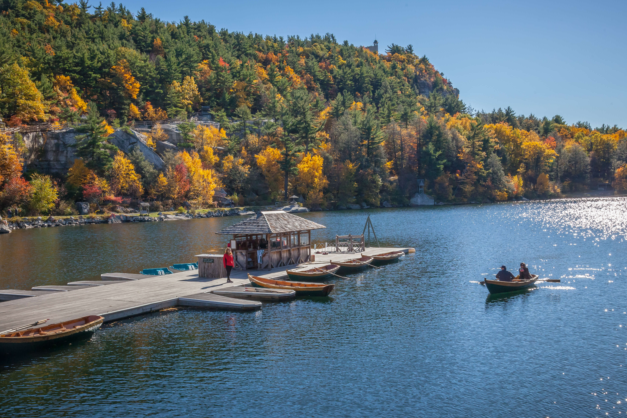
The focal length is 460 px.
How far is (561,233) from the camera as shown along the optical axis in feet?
193

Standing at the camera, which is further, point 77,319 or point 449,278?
point 449,278

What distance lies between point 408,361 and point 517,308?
11.1 m

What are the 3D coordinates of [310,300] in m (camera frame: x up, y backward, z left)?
(-5.48, -27.43, 0.20)

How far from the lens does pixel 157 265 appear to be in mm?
37108

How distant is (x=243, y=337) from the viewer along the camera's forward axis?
67.6 ft

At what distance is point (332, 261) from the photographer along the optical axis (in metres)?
35.9

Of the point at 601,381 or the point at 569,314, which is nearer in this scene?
the point at 601,381

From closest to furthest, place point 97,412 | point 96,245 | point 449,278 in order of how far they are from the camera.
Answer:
1. point 97,412
2. point 449,278
3. point 96,245

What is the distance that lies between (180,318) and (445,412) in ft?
47.3

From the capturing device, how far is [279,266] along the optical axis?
109 feet

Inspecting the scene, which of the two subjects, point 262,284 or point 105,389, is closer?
point 105,389

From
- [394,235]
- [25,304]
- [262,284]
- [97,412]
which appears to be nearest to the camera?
[97,412]

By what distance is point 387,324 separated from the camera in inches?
891

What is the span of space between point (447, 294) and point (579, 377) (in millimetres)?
12633

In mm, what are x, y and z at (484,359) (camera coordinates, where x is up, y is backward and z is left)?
(-5893, -18076, -6702)

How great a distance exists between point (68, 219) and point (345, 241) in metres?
51.5

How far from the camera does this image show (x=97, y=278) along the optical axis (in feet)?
106

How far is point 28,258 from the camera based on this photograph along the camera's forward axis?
41.2 metres

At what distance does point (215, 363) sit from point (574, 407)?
1222 cm

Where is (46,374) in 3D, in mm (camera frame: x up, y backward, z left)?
(-6029, -16334, 9707)

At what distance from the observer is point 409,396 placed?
1487 centimetres

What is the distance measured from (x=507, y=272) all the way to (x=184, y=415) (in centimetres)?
2185
